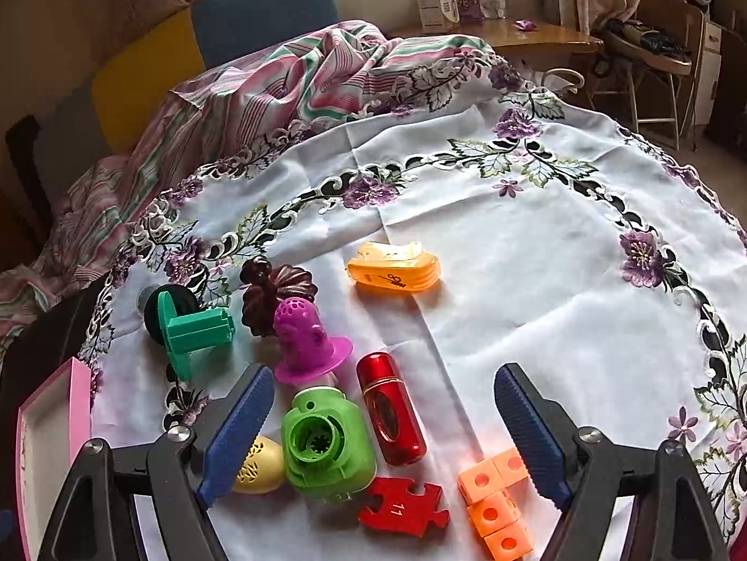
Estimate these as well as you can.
- In the real world, how wide is the red glossy capsule at (391, 407)?
- 25 mm.
- Is the purple perforated cone at (310, 342) or the white flower-embroidered tablecloth at (552, 231) the nearer one?
- The purple perforated cone.
- Compare the depth of the green flanged spool at (192, 331) and the red glossy capsule at (391, 407). Which is farther?
- The green flanged spool.
